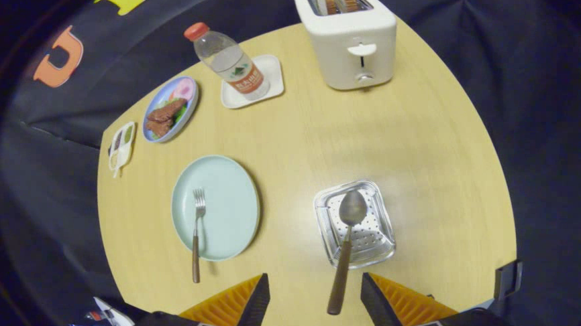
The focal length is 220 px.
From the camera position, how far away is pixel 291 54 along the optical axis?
438mm

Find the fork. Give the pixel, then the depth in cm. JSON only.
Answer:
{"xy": [197, 235], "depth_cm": 35.2}

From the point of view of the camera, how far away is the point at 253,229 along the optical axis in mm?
322

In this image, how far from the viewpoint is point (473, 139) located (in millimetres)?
270

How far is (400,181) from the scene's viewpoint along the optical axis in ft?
0.96

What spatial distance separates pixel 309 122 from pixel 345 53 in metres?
0.16

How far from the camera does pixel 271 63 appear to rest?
43.9 centimetres

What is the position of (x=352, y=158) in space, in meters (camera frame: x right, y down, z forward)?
(0.096, -0.009, 0.329)

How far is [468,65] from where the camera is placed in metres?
0.52

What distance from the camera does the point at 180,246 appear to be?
0.39 meters

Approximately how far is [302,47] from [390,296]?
0.53 m

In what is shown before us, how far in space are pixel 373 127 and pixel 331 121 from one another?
0.234 feet

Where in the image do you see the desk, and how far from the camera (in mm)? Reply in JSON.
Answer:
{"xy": [431, 160], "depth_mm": 287}

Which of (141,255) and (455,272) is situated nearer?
(455,272)

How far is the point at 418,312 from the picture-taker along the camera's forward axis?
0.07 m

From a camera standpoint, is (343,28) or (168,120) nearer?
(343,28)

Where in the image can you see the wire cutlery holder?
[355,224]

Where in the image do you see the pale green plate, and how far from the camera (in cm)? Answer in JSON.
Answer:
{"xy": [216, 207], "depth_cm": 37.8}

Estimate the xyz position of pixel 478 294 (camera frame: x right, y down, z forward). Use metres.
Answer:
(0.305, 0.243, 0.180)

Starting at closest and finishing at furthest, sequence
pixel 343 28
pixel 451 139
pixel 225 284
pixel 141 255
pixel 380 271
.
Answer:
pixel 343 28, pixel 380 271, pixel 451 139, pixel 225 284, pixel 141 255

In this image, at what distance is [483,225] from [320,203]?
0.27 metres
